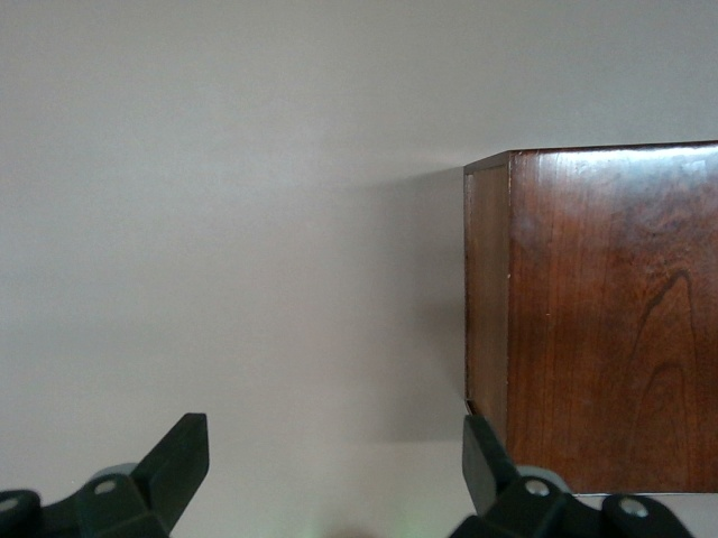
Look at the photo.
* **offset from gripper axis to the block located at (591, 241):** right: 21.8 cm, up: 7.1 cm
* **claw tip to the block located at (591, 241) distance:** 32.9 cm
